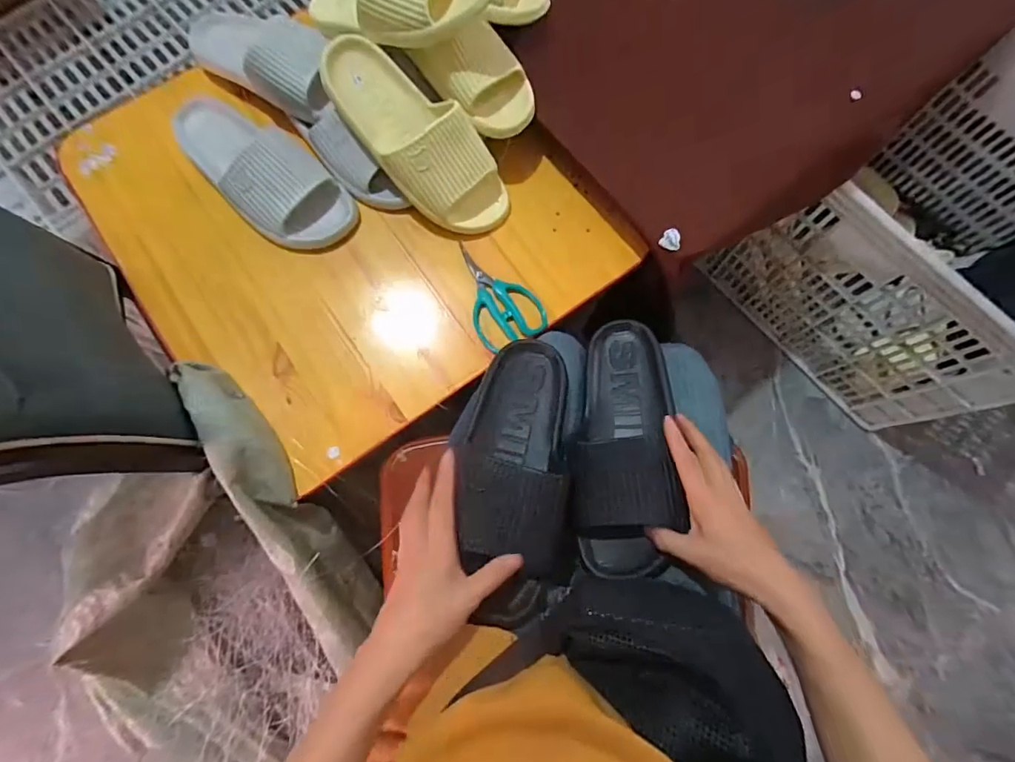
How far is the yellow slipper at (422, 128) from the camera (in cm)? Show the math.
Edges: (337, 36), (496, 227)
Physical size across the line of sight ≈ 29.1 cm
Size in pixels = √((496 − 337)² + (227 − 36)²) = 249 px
Focal length ≈ 490 px
Distance = focal length × physical size / size in pixels = 490 × 29.1 / 249 = 57.3 cm
